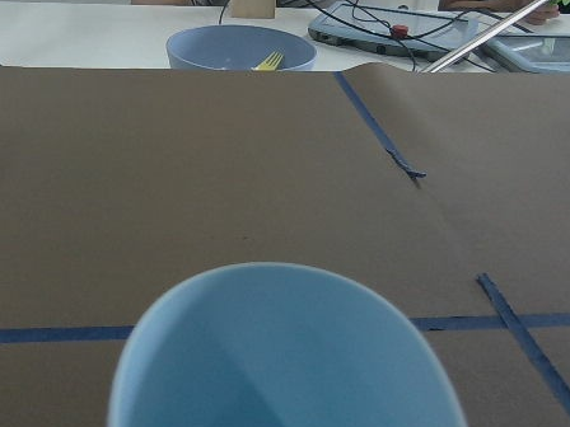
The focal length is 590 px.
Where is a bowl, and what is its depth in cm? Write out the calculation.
Pixel: (222, 46)
Opposite edges: (167, 46), (314, 48)
Apparent span = √((314 − 167)² + (48 − 46)²) = 147 px
Physical span ≈ 19.6 cm
Distance from the camera = focal length × physical span ÷ apparent span = 590 × 19.6 ÷ 147 = 78.7 cm
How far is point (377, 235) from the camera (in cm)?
40.2
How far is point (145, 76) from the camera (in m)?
0.642
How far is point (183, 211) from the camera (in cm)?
41.8
